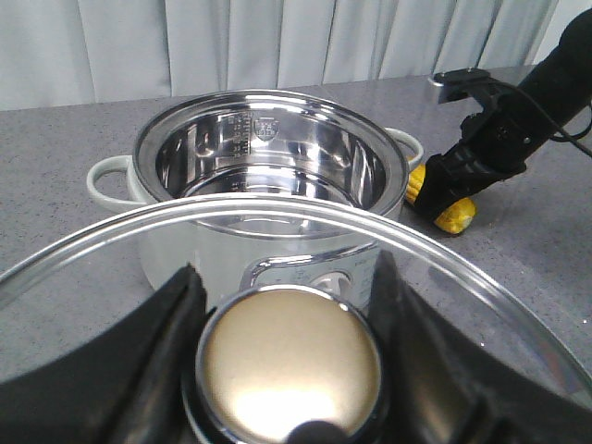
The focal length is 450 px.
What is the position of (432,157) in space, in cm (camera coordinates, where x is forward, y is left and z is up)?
(47.3, -14.1, 4.6)

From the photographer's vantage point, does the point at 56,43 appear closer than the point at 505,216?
No

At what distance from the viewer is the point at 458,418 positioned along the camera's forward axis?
71 millimetres

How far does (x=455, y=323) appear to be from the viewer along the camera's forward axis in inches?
16.10

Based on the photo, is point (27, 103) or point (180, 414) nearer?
point (180, 414)

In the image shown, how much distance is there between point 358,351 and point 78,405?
0.054 metres

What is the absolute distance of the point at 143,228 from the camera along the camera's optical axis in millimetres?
180

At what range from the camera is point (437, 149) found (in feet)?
2.308

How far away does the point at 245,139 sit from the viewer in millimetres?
488

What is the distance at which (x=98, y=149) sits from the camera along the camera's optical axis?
606mm

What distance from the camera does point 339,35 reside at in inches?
31.98

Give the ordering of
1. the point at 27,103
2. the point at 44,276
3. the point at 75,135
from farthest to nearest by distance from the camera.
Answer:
the point at 27,103 → the point at 75,135 → the point at 44,276

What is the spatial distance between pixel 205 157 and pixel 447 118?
1.612 ft

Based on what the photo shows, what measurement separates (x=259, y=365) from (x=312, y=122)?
411 millimetres

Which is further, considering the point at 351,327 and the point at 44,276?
the point at 44,276

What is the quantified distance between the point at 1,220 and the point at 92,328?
0.186m

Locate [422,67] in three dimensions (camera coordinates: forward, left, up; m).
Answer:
(0.938, -0.258, 0.275)

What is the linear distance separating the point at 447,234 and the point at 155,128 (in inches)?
13.64

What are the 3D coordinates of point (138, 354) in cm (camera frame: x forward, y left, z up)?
(7.7, 2.7, -2.6)

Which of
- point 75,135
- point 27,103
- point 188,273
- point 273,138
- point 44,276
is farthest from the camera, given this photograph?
point 27,103

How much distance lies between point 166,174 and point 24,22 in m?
0.381

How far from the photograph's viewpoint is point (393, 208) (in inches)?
13.73

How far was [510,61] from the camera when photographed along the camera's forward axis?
103.2 centimetres
